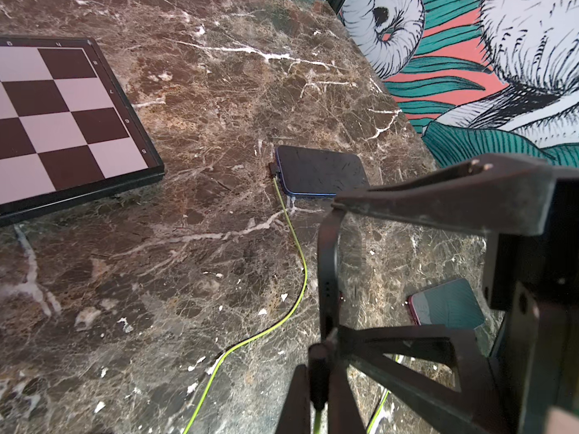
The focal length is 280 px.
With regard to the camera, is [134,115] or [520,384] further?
[134,115]

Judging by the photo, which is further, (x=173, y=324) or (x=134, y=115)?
(x=134, y=115)

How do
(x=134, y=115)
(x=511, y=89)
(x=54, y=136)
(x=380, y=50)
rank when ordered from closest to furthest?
(x=54, y=136), (x=134, y=115), (x=511, y=89), (x=380, y=50)

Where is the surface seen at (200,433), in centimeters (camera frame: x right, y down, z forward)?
(-6.7, 15.6, 22.1)

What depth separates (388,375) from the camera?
4.84 inches

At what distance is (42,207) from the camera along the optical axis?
0.228 m

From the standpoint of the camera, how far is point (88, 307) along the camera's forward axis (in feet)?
0.746

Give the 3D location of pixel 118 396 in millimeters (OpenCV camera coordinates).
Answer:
(-120, 120, 212)

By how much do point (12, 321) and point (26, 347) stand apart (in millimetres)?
19

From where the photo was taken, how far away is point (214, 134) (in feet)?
1.136

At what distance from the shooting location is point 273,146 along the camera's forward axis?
1.244ft

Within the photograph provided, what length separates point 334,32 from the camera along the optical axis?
0.597m

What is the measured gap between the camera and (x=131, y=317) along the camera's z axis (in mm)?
236

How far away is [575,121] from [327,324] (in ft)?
2.041

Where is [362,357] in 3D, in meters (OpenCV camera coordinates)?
(0.037, 0.065, 0.135)

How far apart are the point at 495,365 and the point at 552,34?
0.583 m

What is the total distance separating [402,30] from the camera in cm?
60.7

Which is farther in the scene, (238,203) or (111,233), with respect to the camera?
(238,203)

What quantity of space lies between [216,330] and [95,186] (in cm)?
14.9

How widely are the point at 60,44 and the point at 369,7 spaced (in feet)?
2.075

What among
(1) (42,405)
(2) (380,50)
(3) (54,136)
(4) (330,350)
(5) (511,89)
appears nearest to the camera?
(4) (330,350)

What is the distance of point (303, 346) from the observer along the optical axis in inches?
11.15

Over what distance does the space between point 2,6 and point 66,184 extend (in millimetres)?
209
